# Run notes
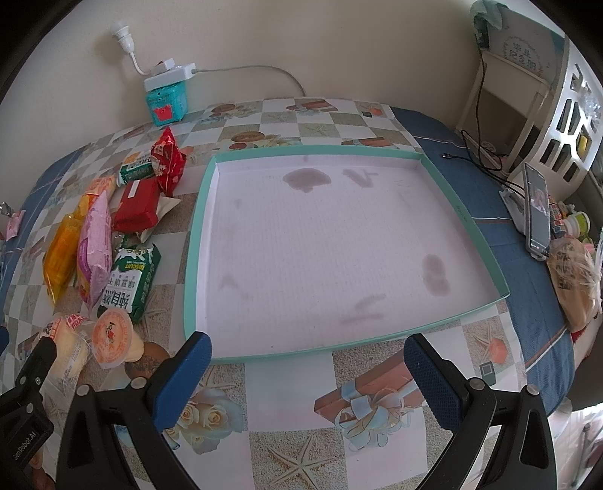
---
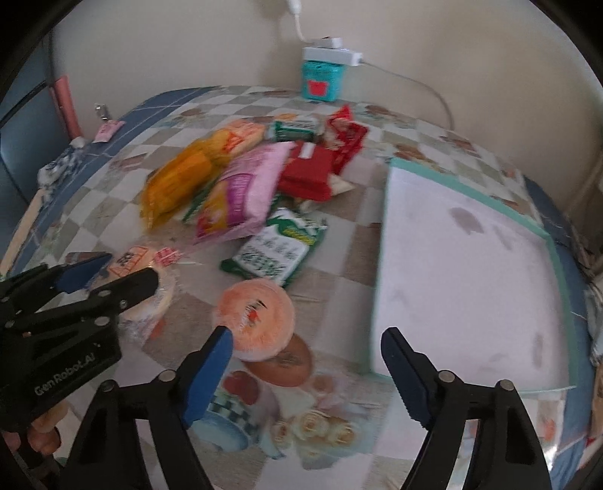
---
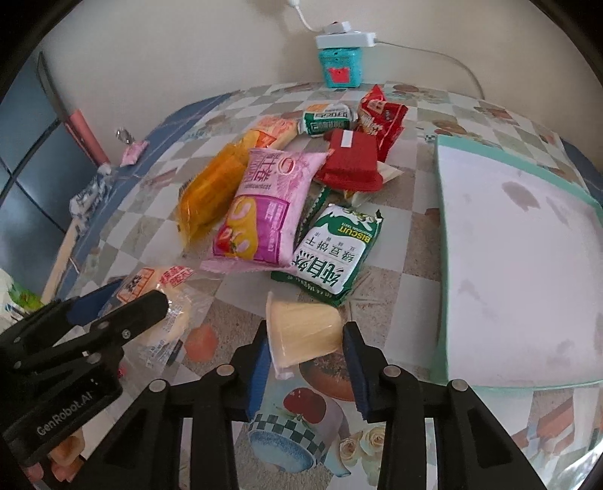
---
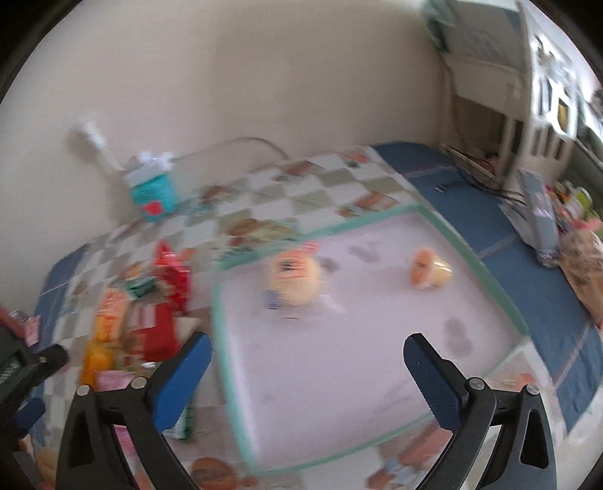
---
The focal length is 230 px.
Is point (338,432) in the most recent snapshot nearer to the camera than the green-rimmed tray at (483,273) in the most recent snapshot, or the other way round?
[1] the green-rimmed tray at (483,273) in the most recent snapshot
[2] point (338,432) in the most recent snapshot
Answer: [2] point (338,432) in the most recent snapshot
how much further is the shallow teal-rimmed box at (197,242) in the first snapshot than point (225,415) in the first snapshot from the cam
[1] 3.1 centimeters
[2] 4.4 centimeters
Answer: [2] 4.4 centimeters
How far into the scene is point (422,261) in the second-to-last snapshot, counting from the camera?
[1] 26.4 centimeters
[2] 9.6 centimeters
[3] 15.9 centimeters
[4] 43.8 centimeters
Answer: [3] 15.9 centimeters
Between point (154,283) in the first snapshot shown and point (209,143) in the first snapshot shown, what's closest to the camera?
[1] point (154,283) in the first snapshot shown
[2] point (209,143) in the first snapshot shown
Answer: [1] point (154,283) in the first snapshot shown
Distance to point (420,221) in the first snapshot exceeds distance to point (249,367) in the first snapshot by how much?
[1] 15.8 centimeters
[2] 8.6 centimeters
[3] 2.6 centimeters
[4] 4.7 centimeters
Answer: [2] 8.6 centimeters
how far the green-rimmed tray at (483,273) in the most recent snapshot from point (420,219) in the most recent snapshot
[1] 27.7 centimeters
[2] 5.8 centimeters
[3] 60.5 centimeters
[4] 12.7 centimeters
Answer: [4] 12.7 centimeters
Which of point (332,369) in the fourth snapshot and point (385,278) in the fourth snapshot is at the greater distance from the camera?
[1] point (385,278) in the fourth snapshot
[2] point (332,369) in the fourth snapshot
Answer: [1] point (385,278) in the fourth snapshot
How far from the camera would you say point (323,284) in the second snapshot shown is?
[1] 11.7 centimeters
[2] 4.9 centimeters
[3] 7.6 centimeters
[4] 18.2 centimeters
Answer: [4] 18.2 centimeters
